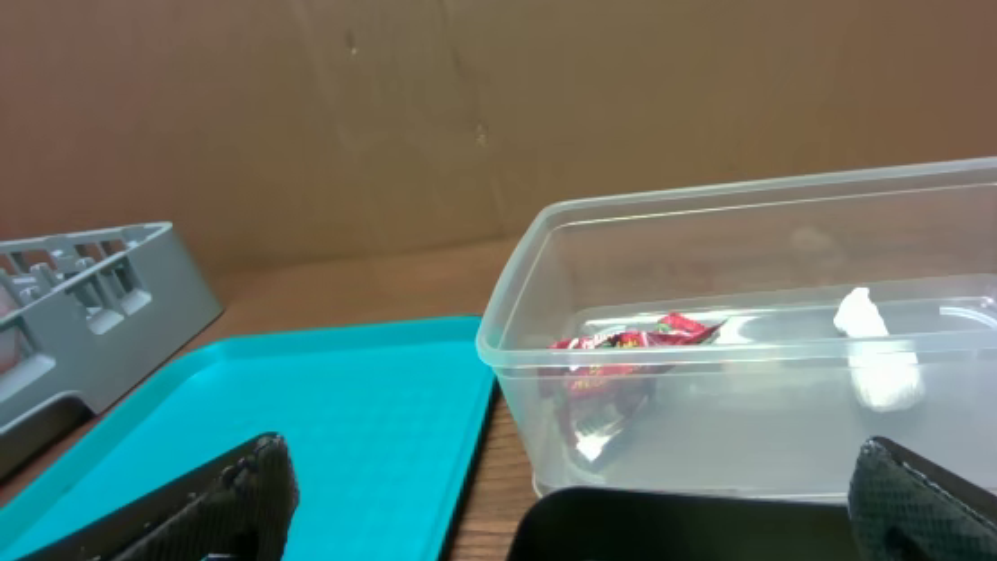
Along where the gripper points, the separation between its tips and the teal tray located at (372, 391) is 0.277 m.
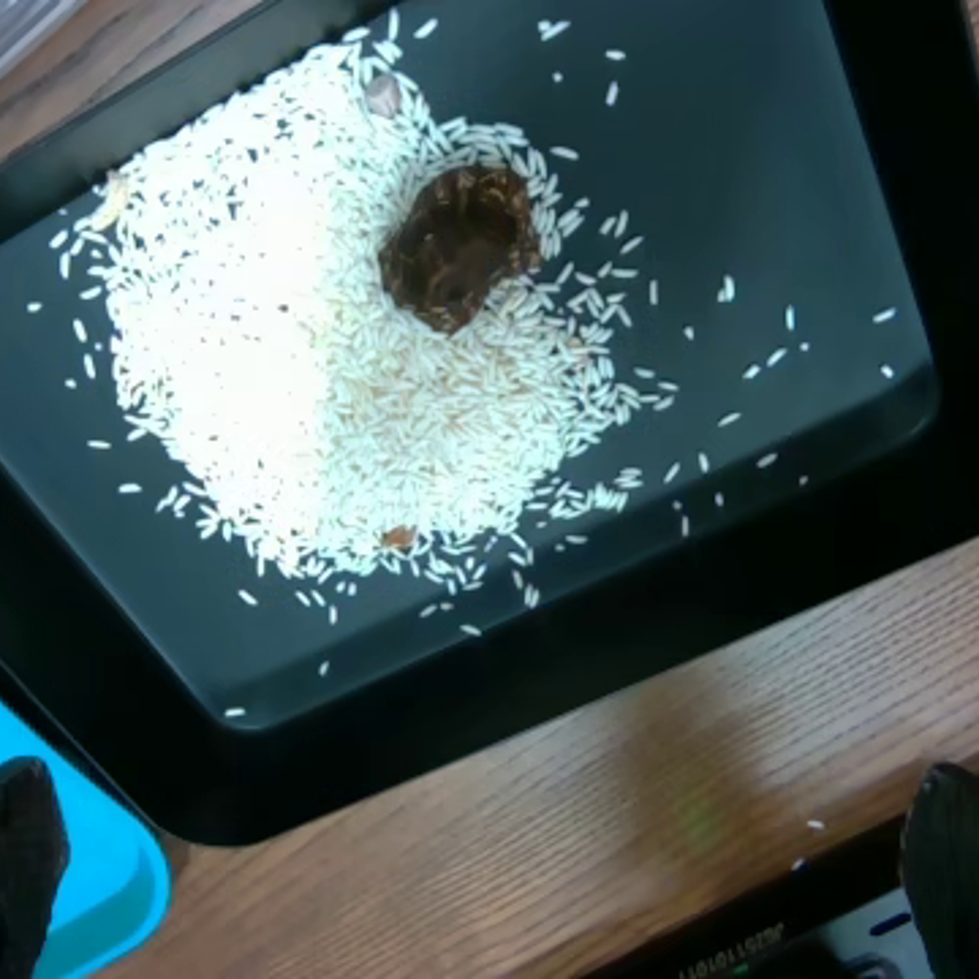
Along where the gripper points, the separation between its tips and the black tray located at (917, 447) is 0.167 m.
